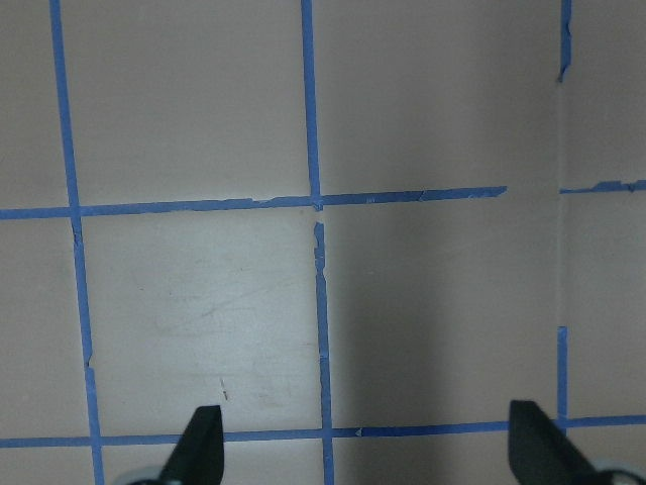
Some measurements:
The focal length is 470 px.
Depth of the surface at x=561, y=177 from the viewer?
It's 44.8 cm away.
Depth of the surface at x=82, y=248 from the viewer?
It's 45.8 cm away.
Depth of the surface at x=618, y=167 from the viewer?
It's 44.6 cm away.
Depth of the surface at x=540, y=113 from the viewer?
It's 44.0 cm away.
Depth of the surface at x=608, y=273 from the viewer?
It's 46.0 cm away.
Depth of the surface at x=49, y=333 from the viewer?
It's 46.9 cm away.
